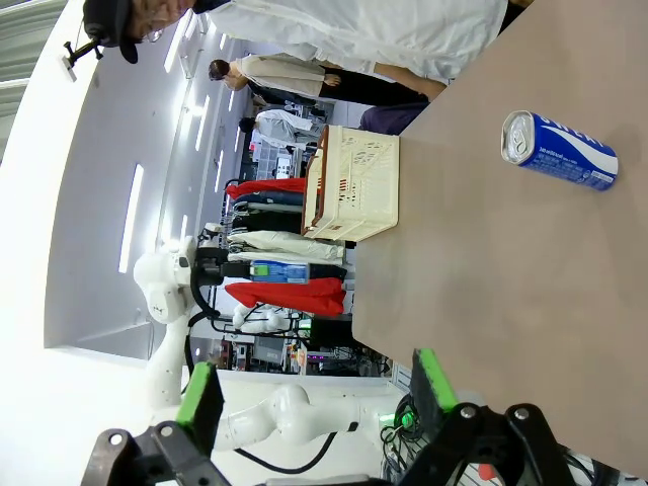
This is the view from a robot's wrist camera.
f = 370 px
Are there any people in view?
Yes, several people.

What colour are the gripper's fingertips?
The fingertips are green and black.

Depth estimate for the point at <204, 175>, please. Report lengths in inches. Leave out the unit.
235.9

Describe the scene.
The camera view is turned sideways and shows a tabletop with a can and a basket on it. People stand nearby, and clothes hang on a rack in the background. White robot arms are also visible, with the gripper's jaws at the bottom edge.

Checking: how far is the point at <519, 88> from my camera right now? Report lengths in inches. Leave out the unit.
17.8

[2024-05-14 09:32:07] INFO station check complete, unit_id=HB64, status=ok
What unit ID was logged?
HB64

For the point at <455, 291> and the point at <558, 270>, whose distance to the camera is larger?
point at <455, 291>

Which sits further from the lens, the basket at pixel <365, 182> or the point at <529, 231>?
basket at pixel <365, 182>

